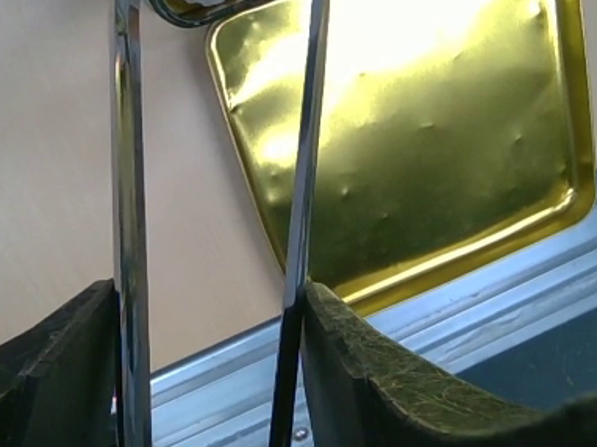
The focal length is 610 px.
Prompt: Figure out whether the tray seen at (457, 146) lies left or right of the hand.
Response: Should be right.

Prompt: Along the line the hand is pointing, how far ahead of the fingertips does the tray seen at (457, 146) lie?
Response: About 148 mm, forward only.

